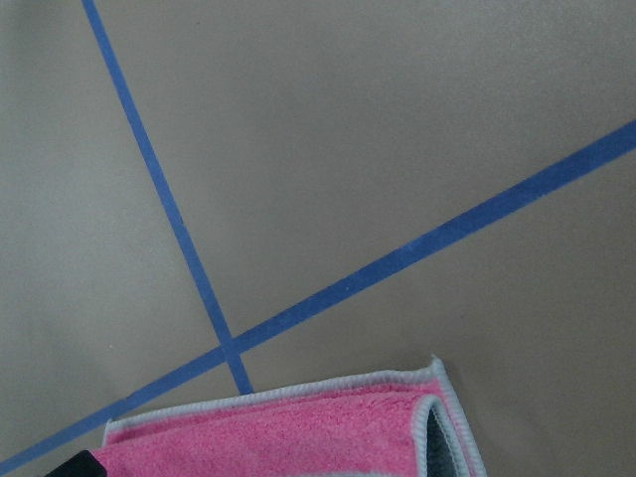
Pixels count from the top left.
Distance between the surface at 502,117 and the surface at 474,145 please
Measure in cm.

Roughly 1.6 cm

What's the distance from my viewpoint to the surface at 155,20 (cm)?

Roughly 30.1 cm

Measured from the camera, is the surface at 125,141 farther than the surface at 302,88?

Yep

